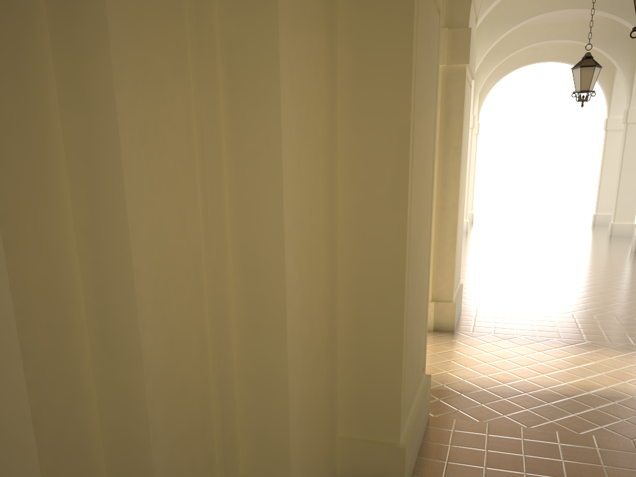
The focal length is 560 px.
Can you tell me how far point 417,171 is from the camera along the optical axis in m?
3.94

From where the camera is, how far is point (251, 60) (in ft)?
9.02

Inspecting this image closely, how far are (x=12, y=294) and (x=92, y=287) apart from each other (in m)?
0.35

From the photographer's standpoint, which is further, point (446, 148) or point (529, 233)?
point (529, 233)

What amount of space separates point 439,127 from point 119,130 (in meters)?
6.19

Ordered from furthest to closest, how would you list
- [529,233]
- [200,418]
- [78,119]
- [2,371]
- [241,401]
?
[529,233], [241,401], [200,418], [78,119], [2,371]

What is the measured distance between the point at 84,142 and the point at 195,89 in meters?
0.63

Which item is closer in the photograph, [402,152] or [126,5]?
[126,5]

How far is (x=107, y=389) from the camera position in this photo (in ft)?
7.58

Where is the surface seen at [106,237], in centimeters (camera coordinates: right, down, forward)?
(-82, 0, 221)

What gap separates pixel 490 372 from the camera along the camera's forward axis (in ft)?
20.8

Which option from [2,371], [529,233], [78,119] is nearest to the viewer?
[2,371]

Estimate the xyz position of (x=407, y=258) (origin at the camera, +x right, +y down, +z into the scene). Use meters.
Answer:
(0.59, 0.13, 3.70)

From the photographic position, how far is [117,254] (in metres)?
2.20

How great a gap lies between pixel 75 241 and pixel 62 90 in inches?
21.8

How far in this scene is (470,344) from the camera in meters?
7.41

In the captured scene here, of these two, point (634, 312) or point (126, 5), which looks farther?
point (634, 312)

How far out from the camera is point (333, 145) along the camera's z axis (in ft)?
11.7

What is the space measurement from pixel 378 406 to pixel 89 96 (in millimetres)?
2682

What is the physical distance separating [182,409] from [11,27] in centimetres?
162

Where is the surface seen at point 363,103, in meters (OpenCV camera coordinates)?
(0.28, -0.81, 3.61)

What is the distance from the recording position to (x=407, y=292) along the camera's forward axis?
381cm

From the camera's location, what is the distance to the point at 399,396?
3.76m
